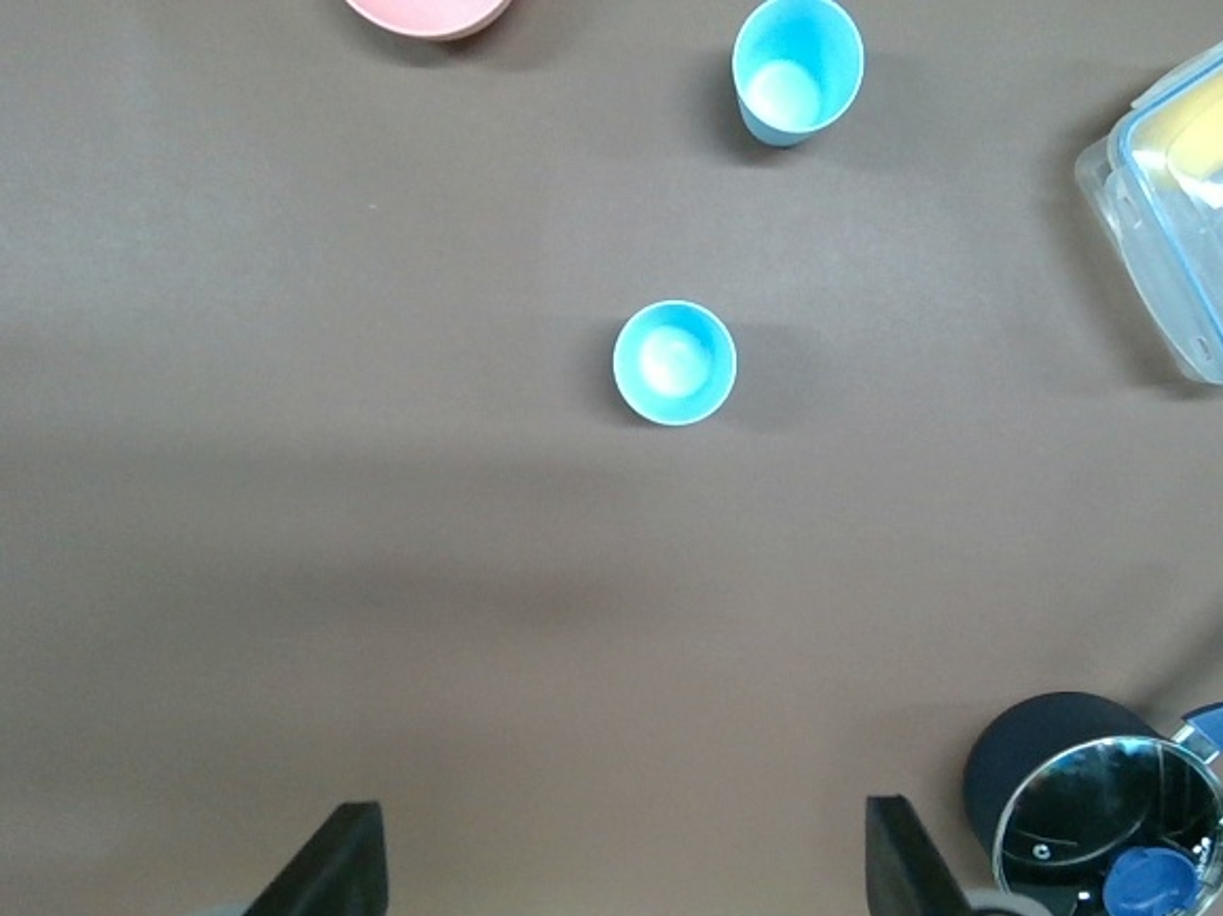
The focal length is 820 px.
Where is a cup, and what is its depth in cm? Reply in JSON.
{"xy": [796, 47], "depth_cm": 53.7}
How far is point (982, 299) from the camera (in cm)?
58.4
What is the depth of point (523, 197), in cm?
57.3
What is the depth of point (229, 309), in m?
0.59
